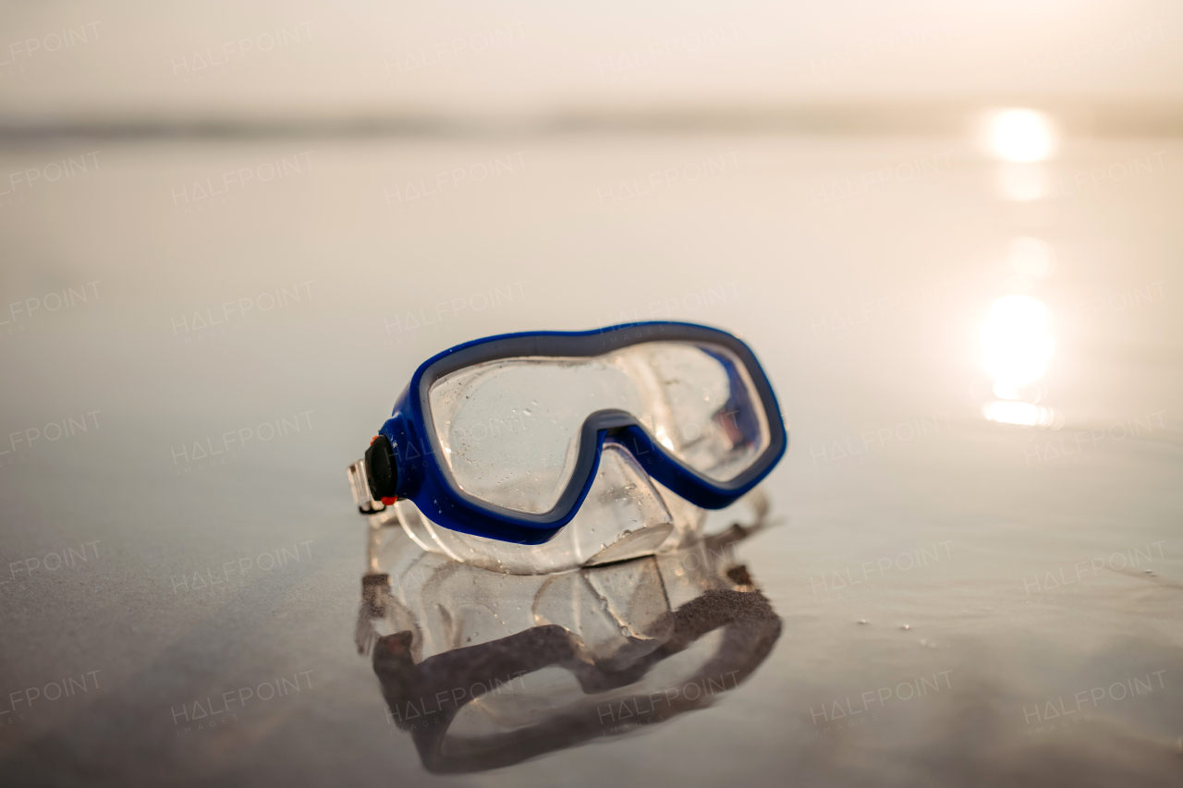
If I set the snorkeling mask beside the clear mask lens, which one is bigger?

The snorkeling mask

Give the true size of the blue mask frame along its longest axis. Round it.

15 centimetres

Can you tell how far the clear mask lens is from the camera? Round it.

47 centimetres

